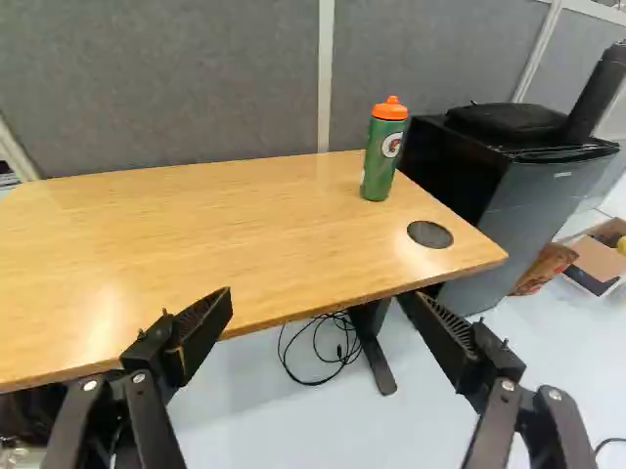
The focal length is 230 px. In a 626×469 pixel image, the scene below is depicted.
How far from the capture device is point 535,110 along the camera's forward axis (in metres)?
0.731

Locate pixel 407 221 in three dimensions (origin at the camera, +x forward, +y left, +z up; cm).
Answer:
(54.9, -20.4, 5.5)

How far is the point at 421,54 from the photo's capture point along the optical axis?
29.60 inches

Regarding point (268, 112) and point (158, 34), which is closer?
point (158, 34)

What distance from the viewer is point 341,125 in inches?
32.56

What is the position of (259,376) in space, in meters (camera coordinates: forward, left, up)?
(0.899, 0.236, -0.510)

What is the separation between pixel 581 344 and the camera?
1061 millimetres

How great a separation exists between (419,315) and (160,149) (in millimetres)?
840

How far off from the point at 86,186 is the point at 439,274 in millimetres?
908

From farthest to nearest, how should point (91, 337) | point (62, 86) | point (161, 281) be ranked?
point (62, 86), point (161, 281), point (91, 337)

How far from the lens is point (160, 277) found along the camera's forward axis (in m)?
0.402

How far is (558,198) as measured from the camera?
29.19 inches

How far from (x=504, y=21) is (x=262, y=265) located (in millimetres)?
1132

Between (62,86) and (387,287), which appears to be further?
(62,86)

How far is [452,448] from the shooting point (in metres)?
0.746

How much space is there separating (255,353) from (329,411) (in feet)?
1.189

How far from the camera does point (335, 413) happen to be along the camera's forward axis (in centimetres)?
81.3

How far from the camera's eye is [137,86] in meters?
0.593

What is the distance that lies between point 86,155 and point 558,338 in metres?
1.991

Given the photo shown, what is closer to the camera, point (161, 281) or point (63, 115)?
point (161, 281)

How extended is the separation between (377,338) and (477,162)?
78.2 centimetres

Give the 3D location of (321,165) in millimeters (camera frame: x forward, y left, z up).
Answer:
(783, -1, 265)

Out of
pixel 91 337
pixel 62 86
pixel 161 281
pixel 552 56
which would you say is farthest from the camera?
pixel 552 56
